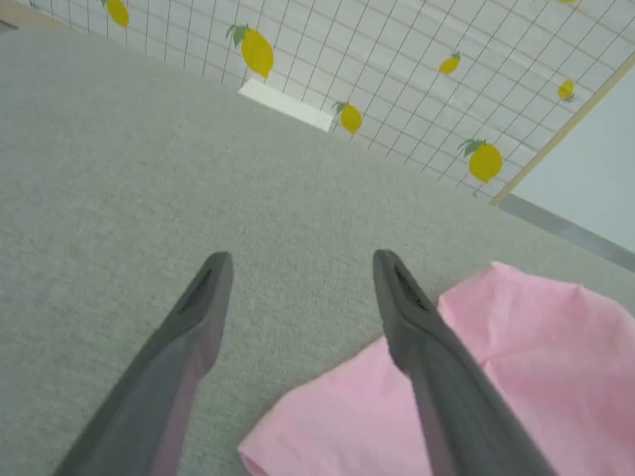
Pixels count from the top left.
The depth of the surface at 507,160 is 875 mm.
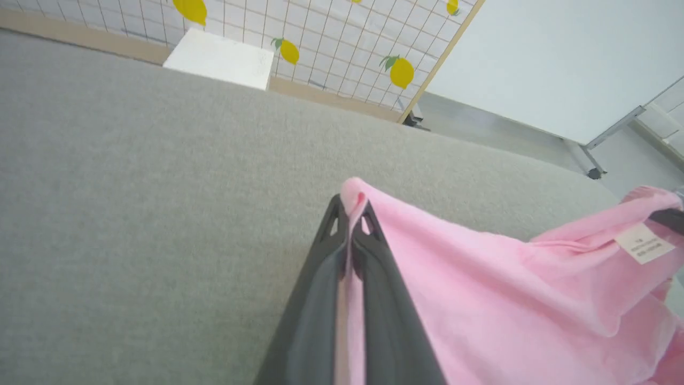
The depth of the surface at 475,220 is 271 mm.
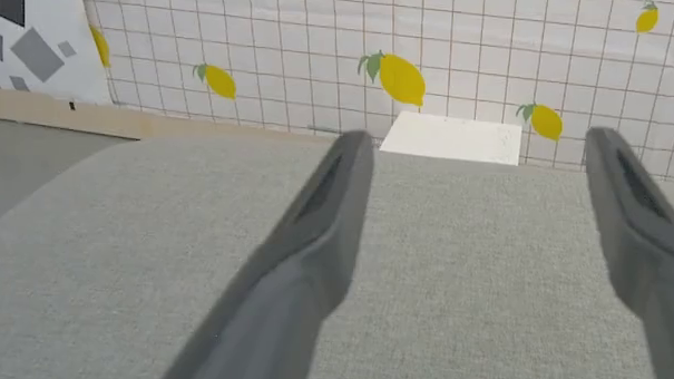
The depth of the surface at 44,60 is 1127 mm.
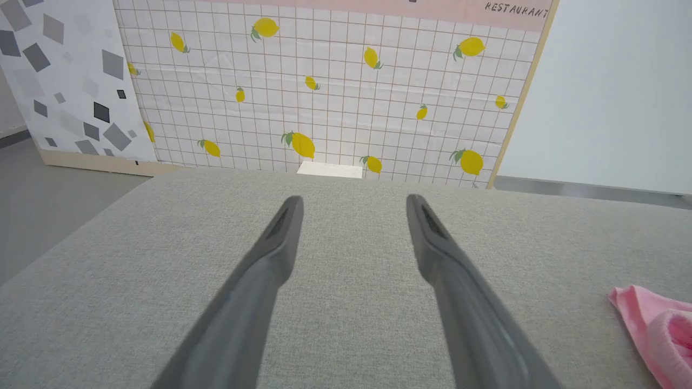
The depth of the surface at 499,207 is 369 mm.
